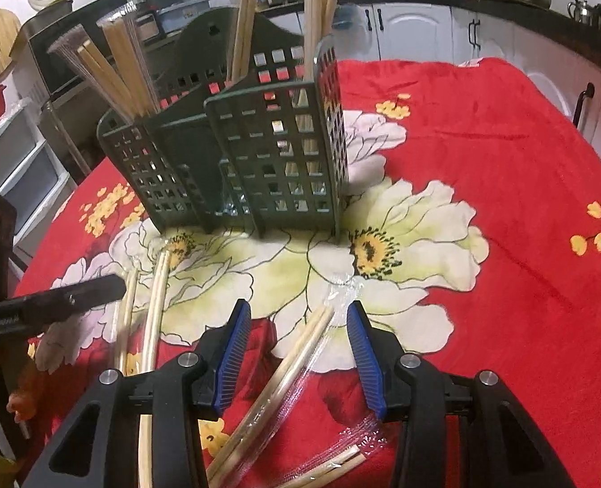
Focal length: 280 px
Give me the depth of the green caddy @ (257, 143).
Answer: 0.144 meters
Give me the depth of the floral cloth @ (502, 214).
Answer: 0.155 meters
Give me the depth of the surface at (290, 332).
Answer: 0.146 meters
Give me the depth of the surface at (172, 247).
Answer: 0.209 meters
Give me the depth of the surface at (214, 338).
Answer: 0.091 meters
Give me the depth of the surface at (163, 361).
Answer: 0.146 meters
